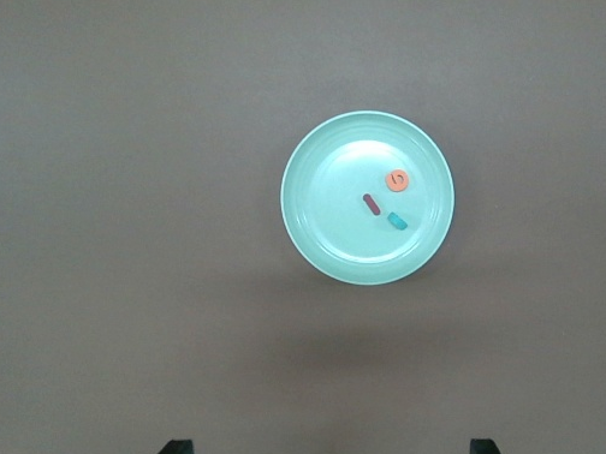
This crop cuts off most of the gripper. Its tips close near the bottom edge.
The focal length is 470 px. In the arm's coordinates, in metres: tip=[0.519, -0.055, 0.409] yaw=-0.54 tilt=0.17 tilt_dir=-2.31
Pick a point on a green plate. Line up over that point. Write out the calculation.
Green plate: at (342, 162)
Where the gripper would land: (365, 238)
Error right in the image ≈ -0.026 m
Error up in the image ≈ 0.090 m
Image right, in the arm's axes = (cos(yaw), sin(yaw)) = (cos(-0.54), sin(-0.54)) = (0.858, -0.514)
Image up, in the arm's axes = (-sin(yaw), cos(yaw)) = (0.514, 0.858)
Move = error right * image right + error up * image up = -0.026 * (0.858, -0.514) + 0.090 * (0.514, 0.858) = (0.024, 0.091) m
New position = tip + move = (0.519, -0.055) + (0.024, 0.091) = (0.543, 0.036) m
Distance to move = sqrt(0.024^2 + 0.091^2) = 0.094 m
Lined up already (within 0.02 m)? 0.094 >= 0.02, so no
